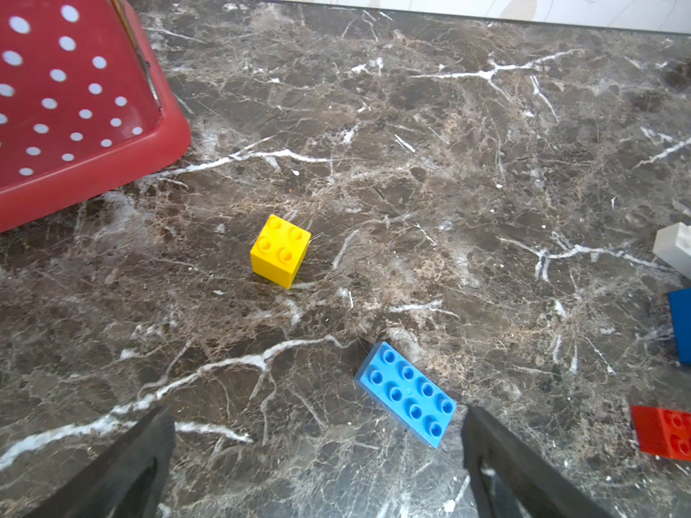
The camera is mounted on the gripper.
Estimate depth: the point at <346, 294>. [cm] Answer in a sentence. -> The point at <346, 294> sits about 23.5 centimeters away.
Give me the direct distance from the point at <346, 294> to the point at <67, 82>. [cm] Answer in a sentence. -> It's about 21.1 centimeters.
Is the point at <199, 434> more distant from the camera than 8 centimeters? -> Yes.
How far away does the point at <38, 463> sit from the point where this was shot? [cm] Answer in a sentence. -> That's 15.3 centimeters.
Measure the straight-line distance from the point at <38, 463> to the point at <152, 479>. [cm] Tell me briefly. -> Around 15.8 centimeters, point to point.
